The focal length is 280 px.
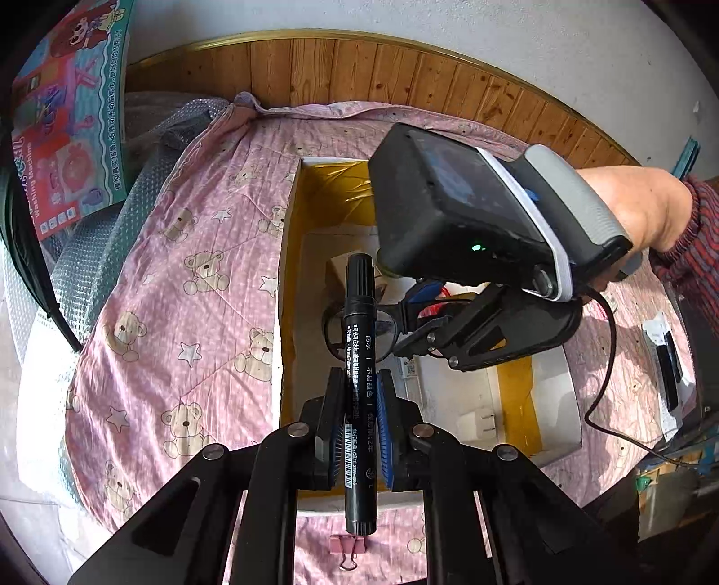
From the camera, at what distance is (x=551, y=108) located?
496 mm

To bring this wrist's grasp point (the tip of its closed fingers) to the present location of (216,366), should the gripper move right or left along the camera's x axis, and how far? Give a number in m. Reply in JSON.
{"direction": "left", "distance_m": 0.144}

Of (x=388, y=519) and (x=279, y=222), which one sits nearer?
(x=388, y=519)

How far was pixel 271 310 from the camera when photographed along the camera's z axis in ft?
0.937

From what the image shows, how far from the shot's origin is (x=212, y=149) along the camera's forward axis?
0.401 meters

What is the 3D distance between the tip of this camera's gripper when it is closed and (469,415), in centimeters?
18.6

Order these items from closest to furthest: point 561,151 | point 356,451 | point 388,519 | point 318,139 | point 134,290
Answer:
point 356,451 < point 388,519 < point 134,290 < point 318,139 < point 561,151

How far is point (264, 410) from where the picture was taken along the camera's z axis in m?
0.238

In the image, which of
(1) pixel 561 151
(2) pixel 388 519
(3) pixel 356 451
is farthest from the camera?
(1) pixel 561 151

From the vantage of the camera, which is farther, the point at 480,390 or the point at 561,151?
the point at 561,151

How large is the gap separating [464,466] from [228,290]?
0.959ft

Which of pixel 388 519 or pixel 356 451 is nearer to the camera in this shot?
pixel 356 451

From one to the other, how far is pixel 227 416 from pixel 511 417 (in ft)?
0.949

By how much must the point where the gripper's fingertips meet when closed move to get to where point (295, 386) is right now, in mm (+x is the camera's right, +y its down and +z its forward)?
(-62, 45, 124)

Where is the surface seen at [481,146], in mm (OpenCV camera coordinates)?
(328, -423, 602)

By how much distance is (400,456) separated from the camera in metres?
0.074

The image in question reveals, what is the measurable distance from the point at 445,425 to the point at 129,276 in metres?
0.425

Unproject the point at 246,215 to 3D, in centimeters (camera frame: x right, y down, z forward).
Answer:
(-15.3, -12.1, 34.1)

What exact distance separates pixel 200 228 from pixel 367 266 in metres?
0.293

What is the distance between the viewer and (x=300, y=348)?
0.902ft

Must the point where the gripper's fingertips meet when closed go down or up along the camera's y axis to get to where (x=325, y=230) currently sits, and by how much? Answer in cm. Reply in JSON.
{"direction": "up", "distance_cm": 13.2}

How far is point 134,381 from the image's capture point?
0.208 meters

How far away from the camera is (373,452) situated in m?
0.104

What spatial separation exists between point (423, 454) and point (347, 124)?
631 mm

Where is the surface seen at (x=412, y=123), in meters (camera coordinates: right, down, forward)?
(0.127, -0.427, 0.543)

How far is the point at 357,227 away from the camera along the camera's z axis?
35.9cm

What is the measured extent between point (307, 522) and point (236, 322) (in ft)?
0.701
